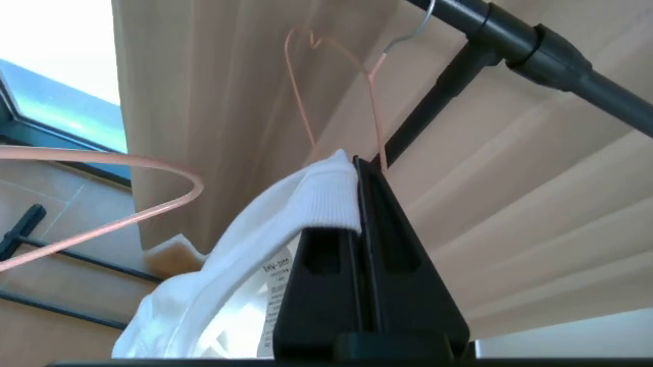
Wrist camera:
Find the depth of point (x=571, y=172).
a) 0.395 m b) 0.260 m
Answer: a
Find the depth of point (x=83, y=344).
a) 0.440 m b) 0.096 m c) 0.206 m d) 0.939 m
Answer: d
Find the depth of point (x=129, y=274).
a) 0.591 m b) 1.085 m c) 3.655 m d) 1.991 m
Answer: b
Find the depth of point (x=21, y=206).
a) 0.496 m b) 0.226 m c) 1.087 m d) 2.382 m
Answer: c
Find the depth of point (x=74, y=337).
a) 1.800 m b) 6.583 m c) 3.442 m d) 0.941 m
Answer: d
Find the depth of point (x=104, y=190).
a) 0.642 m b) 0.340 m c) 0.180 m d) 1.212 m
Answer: d
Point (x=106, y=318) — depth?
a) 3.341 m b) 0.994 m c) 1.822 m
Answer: b
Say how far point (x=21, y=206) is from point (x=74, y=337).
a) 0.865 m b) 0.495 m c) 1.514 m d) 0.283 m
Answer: b
